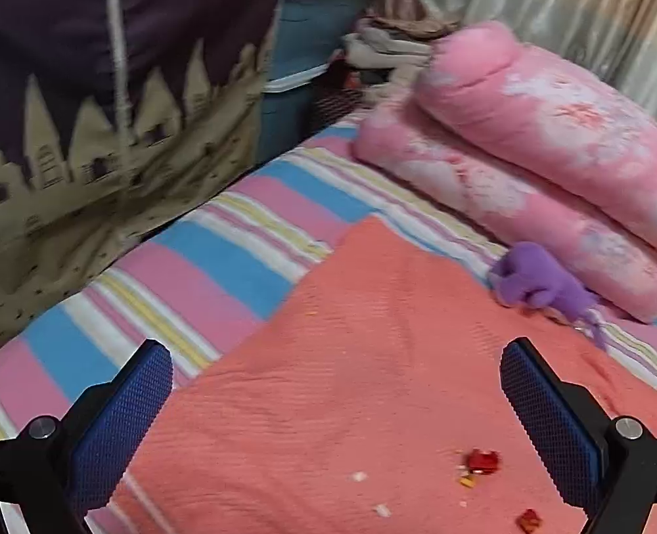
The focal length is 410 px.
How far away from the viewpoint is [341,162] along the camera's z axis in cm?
77.1

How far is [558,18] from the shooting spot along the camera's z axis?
112.8 centimetres

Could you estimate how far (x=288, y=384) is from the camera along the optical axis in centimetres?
42.5

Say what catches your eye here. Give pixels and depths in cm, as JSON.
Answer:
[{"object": "striped bed", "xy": [190, 282], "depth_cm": 49.5}, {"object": "coral blanket", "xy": [347, 400], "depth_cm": 44.2}]

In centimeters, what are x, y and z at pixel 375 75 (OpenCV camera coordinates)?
(15.7, -64.7, 126.2)

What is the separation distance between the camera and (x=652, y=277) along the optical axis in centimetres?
57.2

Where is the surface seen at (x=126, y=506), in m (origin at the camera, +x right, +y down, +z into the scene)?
(-0.190, 0.230, 0.301)

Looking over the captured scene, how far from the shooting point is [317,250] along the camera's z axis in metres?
0.586

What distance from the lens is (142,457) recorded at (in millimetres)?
337

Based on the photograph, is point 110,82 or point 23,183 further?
point 110,82

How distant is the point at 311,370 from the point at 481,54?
1.796ft

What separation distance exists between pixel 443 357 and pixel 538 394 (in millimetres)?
448

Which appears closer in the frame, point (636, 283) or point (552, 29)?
point (636, 283)

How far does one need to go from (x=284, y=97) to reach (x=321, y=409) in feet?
4.190

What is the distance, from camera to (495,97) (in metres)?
0.564

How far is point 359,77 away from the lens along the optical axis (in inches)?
51.05

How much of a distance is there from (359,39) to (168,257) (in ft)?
3.852

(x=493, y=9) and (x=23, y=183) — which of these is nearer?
(x=23, y=183)
